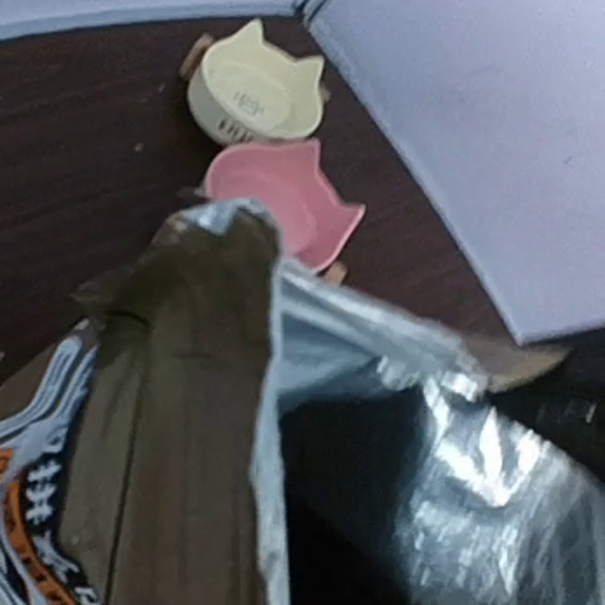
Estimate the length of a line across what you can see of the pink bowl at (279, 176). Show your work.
Real size ≈ 12.3 cm
Opposite edges: (231, 146), (351, 231)
Apparent size = sqrt((351 - 231)^2 + (231 - 146)^2) = 147 px
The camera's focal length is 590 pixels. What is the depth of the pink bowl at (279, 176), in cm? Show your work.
Depth = focal length * real size / apparent size = 590 * 12.3 / 147 = 49.4 cm
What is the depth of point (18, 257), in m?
0.393
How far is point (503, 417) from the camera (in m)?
0.146
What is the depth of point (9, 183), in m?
0.407
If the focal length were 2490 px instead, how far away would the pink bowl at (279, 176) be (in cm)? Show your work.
Depth = focal length * real size / apparent size = 2490 * 12.3 / 147 = 208.3 cm
